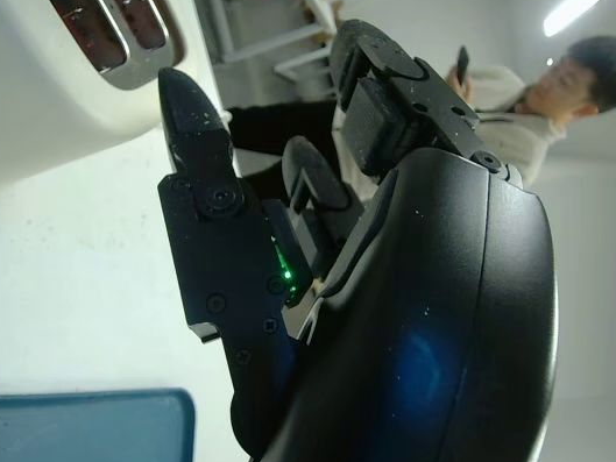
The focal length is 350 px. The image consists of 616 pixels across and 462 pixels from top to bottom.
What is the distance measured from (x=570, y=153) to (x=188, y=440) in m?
2.974

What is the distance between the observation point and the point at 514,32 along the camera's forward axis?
8.472ft

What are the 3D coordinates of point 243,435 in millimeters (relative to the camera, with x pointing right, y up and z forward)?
(-12, -40, 68)

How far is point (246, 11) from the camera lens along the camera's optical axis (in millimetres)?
2578

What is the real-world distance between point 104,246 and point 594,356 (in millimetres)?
3335

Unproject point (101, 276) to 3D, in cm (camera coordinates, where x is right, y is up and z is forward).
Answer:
(-18.5, -4.1, 31.2)

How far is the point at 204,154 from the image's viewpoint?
0.084 metres

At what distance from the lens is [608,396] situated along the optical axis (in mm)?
2560

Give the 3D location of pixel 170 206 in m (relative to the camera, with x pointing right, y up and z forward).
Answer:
(-0.031, 0.006, 0.078)

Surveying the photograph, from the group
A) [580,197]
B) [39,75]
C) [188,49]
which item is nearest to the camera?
[39,75]

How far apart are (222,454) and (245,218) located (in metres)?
0.429

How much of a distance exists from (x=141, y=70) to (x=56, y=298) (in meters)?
0.204

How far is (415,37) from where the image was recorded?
274.2 cm

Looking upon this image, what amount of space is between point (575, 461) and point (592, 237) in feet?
5.616

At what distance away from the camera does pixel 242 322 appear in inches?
2.84

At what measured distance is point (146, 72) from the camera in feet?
0.543

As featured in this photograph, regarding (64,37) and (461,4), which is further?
(461,4)

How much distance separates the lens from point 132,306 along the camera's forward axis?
1.100 ft

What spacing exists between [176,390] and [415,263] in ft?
1.183

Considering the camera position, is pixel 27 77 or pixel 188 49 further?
pixel 188 49

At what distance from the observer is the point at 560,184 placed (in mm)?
2484

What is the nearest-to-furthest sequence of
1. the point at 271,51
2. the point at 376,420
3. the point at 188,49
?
the point at 376,420 < the point at 188,49 < the point at 271,51

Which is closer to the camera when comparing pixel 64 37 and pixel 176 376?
pixel 64 37
